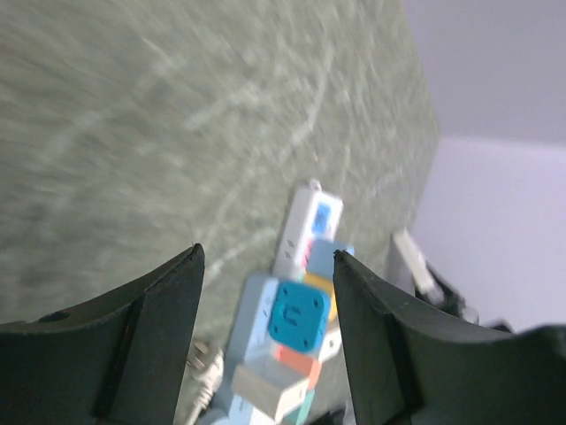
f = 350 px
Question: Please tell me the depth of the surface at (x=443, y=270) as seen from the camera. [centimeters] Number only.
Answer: 89.0

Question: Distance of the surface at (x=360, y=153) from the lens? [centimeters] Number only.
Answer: 52.7

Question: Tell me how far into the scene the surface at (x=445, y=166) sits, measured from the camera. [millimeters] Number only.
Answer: 940

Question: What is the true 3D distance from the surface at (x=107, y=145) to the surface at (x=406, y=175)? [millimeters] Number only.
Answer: 665

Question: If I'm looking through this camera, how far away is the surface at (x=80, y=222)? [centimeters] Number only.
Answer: 21.0

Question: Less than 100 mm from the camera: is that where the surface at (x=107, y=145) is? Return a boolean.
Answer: False

